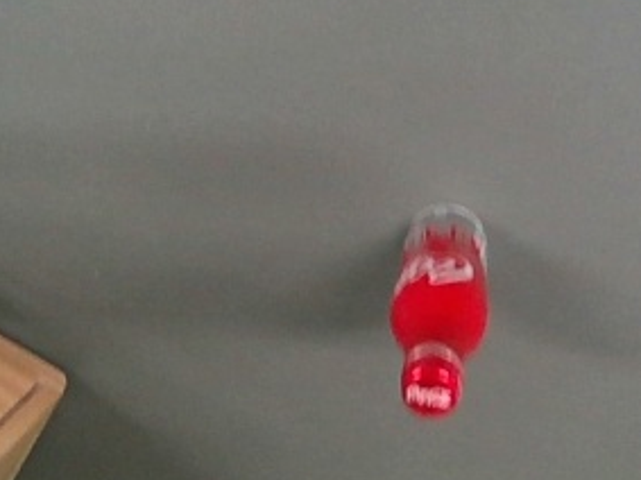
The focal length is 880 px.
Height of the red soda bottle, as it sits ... 18.7 centimeters
